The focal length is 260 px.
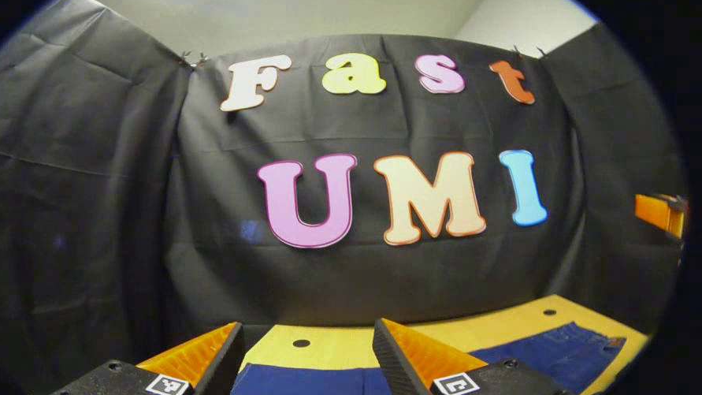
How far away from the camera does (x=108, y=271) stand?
450mm

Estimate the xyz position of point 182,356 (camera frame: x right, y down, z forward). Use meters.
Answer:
(-0.074, 0.082, 0.073)

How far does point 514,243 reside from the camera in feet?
2.464

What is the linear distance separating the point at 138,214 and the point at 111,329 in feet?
1.497

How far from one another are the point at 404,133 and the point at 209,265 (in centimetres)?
86.2

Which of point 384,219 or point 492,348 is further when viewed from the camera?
point 384,219

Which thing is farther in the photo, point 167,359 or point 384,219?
point 384,219

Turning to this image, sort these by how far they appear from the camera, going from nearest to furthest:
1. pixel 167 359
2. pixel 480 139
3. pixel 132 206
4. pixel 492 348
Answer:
pixel 167 359 → pixel 492 348 → pixel 132 206 → pixel 480 139

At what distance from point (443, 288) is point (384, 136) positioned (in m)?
0.596

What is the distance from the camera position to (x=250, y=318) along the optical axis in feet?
2.570

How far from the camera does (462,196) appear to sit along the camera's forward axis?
77.4 cm

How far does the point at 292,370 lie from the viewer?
0.471 metres

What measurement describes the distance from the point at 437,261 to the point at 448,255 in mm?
42

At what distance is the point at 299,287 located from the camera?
75.7 centimetres

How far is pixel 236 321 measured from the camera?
2.539ft

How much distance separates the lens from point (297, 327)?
2.561 feet

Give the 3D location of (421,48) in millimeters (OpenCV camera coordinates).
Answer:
(334, -739, 898)

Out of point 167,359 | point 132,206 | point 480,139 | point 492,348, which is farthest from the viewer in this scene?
point 480,139

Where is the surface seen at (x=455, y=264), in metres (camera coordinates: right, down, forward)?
(0.347, 0.236, 0.750)

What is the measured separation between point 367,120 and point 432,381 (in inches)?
33.31

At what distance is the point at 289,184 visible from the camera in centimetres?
78.3

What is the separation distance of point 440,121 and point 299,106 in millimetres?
504
